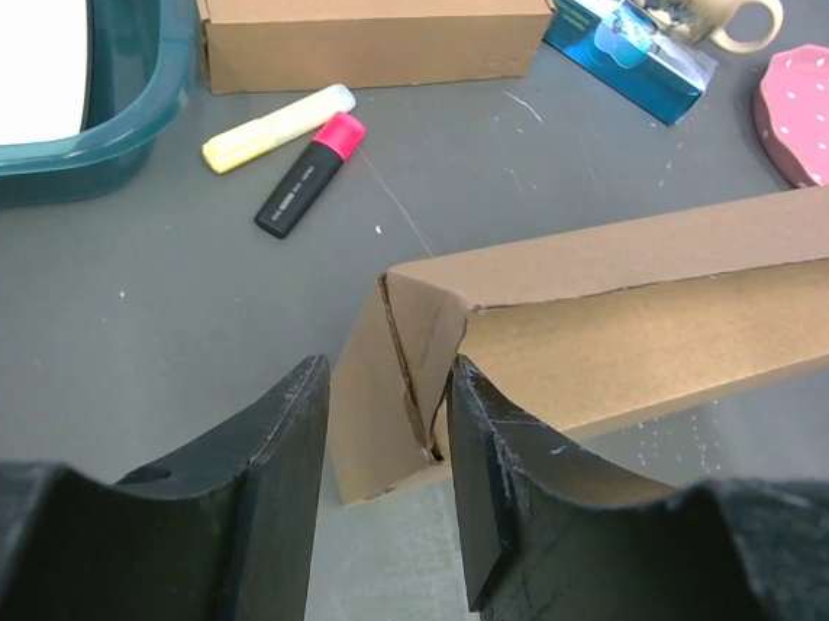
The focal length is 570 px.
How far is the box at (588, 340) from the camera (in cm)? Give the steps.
Actual span ~ 6.6 cm
Opposite edges: (559, 234), (614, 429)
Apparent span = sqrt((614 - 559)**2 + (429 - 234)**2) = 203 px
Depth = focal length * actual span / apparent span = 570 * 6.6 / 203 = 18.5 cm
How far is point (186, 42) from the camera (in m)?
0.316
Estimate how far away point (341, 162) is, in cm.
39.3
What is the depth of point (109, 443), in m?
0.305
